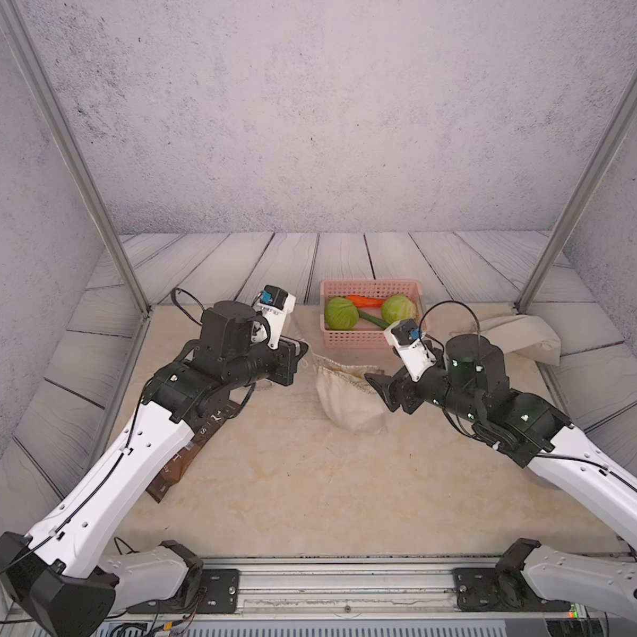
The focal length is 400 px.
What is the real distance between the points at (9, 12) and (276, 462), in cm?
99.4
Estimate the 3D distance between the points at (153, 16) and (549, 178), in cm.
91.9
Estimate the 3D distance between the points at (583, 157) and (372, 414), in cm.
77.3
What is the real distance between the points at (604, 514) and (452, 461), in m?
0.474
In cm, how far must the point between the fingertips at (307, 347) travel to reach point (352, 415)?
20.8
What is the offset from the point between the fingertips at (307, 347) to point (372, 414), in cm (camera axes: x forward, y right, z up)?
11.7, 13.1, -14.1
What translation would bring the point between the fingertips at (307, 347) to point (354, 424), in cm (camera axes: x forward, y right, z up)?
14.0, 9.7, -16.7
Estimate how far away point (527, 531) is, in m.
0.816
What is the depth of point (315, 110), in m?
0.855
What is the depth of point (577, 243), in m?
1.017
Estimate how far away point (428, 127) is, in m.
0.881
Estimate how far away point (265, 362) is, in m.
0.594
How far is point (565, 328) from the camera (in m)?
1.090
